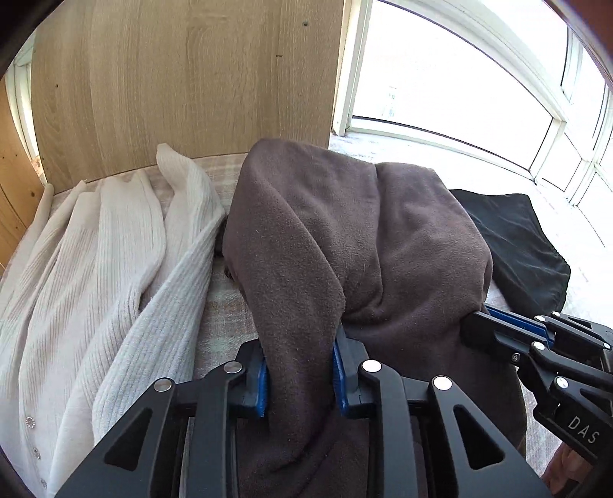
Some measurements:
Depth reading at the spot at pixel (303,98)?

about 29.2 centimetres

Next: the spot at pixel (499,214) or the spot at pixel (127,262), which is closer to the camera?

the spot at pixel (127,262)

distance camera the spot at pixel (270,120)

about 30.8 centimetres

The spot at pixel (182,189) closer than the spot at pixel (459,217)? Return a boolean.

false

I'd like the distance from the camera to the spot at pixel (392,283).

about 14.3 centimetres

